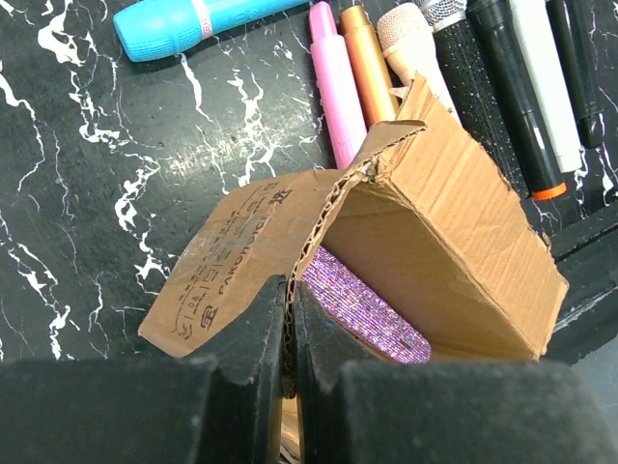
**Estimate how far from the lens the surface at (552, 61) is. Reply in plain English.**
About 0.440 m.

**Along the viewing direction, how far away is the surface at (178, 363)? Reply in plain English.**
The depth is 0.033 m.

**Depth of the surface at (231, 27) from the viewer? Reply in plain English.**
0.356 m or so.

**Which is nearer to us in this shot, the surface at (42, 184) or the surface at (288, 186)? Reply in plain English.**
The surface at (288, 186).

